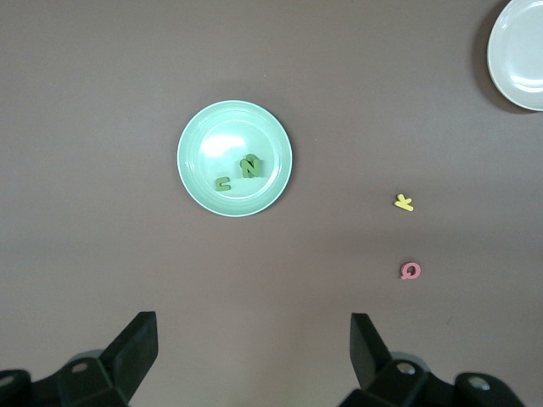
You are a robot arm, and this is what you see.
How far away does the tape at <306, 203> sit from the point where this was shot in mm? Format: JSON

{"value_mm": null}

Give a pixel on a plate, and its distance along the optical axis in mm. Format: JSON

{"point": [213, 127], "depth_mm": 576}

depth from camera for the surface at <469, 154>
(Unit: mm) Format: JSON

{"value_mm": 574}

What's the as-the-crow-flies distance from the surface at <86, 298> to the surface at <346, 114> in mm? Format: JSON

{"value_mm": 607}

